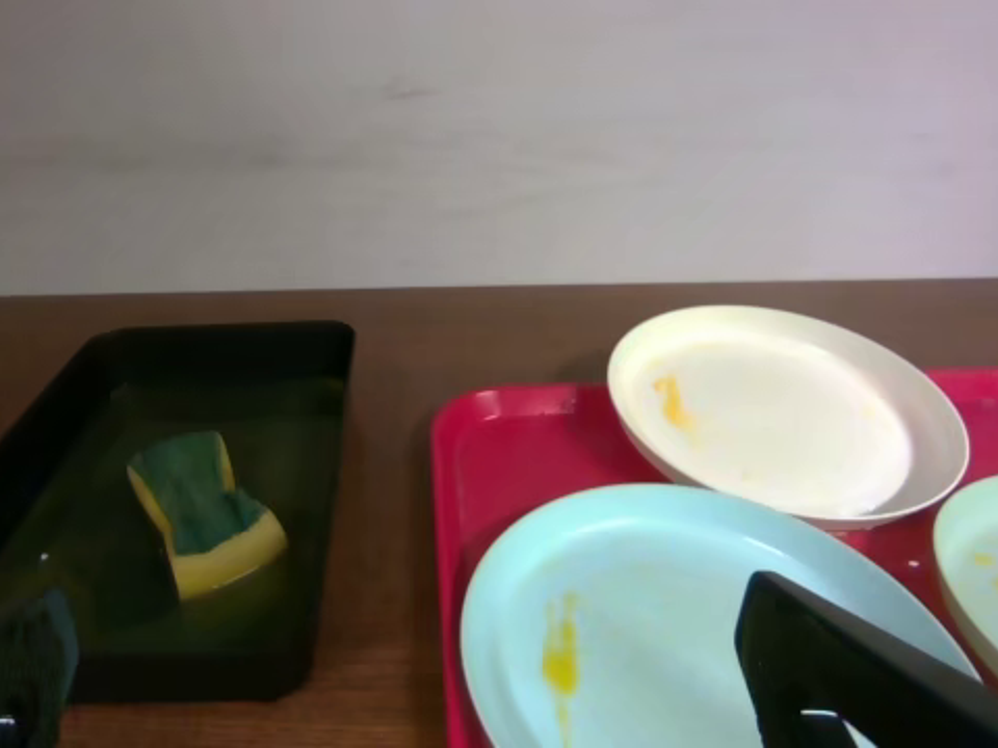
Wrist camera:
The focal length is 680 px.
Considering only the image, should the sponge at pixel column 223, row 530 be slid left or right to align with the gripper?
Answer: Right.
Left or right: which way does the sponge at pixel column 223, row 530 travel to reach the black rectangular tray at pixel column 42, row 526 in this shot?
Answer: Left.
